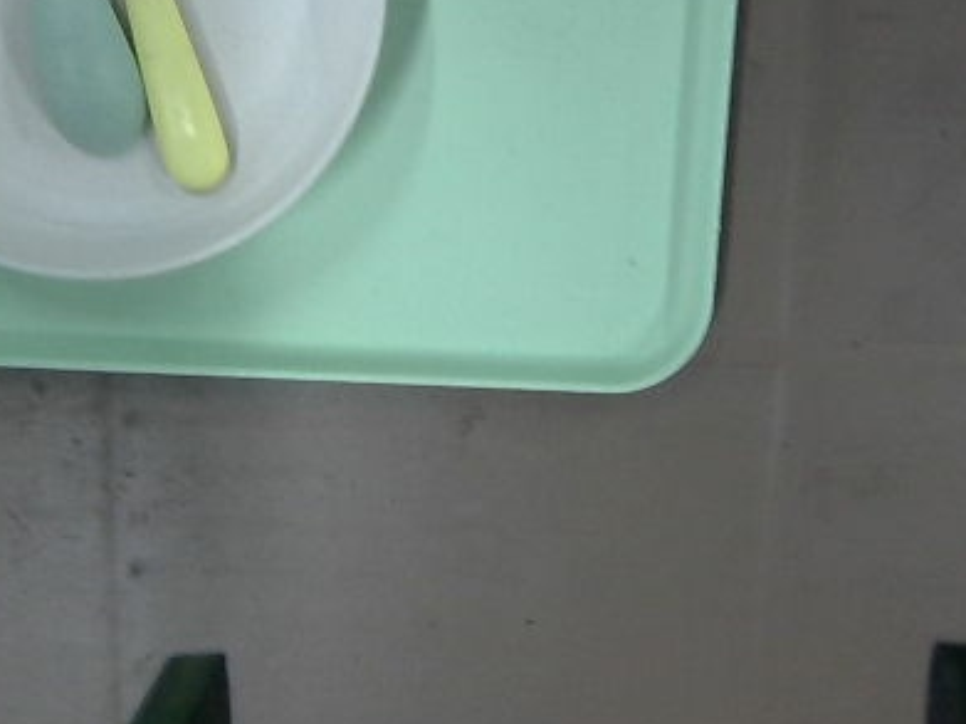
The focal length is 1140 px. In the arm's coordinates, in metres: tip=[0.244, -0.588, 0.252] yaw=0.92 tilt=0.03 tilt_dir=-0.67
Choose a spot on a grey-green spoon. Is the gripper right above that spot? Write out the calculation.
Grey-green spoon: at (90, 77)
Spot straight below the gripper: (523, 338)
Error right in the image ≈ -0.146 m
Error up in the image ≈ 0.094 m
Image right, in the arm's axes = (cos(yaw), sin(yaw)) = (cos(0.92), sin(0.92)) = (0.606, 0.796)
Image up, in the arm's axes = (-sin(yaw), cos(yaw)) = (-0.796, 0.606)
Move = error right × image right + error up × image up = -0.146 × (0.606, 0.796) + 0.094 × (-0.796, 0.606) = (-0.163, -0.059) m
New position = tip + move = (0.244, -0.588) + (-0.163, -0.059) = (0.081, -0.647) m
Length of the move = √((-0.163)² + (-0.059)²) = 0.173 m
Lined up (within 0.02 m)? 0.173 ≥ 0.02, so no
